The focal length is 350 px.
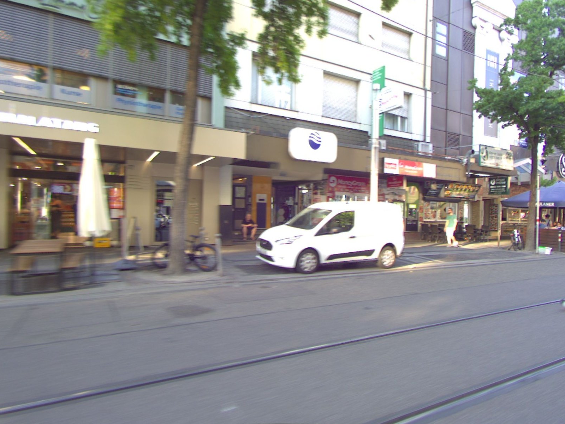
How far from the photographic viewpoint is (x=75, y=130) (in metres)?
8.64

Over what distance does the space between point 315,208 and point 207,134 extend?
12.4ft

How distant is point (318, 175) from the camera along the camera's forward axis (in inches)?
607

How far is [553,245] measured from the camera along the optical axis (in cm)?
1595

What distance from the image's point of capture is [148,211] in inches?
470

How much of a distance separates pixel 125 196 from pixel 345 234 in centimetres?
726

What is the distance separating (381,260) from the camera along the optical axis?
32.6 feet

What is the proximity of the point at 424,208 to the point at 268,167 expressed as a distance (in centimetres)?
928

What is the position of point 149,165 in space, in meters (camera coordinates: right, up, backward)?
(-4.54, 1.53, -11.93)

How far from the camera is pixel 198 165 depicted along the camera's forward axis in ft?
41.9

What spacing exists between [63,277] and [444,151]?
1871cm

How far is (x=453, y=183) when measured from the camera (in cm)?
1895

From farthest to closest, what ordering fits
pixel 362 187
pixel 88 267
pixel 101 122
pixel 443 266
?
pixel 362 187, pixel 443 266, pixel 101 122, pixel 88 267

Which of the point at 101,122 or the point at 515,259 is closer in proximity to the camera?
the point at 101,122

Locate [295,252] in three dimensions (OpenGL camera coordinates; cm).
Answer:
(33, -98, -872)

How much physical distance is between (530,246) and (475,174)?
5.46 metres

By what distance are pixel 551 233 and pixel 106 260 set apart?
1838cm

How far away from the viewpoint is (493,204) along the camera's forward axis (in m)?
21.6

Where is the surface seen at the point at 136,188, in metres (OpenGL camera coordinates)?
(-4.87, 0.75, -11.61)

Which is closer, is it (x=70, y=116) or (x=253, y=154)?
(x=70, y=116)

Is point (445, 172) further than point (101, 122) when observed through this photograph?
Yes

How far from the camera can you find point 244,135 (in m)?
10.9

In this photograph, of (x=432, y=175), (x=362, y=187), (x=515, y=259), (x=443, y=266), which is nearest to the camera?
(x=443, y=266)
